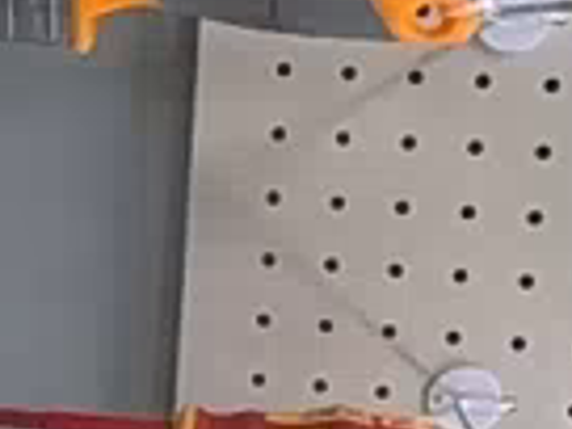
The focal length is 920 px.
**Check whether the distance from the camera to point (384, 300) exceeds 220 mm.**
yep

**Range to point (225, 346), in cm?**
Its depth is about 43.4 cm.

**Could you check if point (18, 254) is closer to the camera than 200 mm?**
nope

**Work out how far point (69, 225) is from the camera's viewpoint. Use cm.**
46.2 cm.

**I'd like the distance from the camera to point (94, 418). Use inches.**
Approximately 14.2 in.

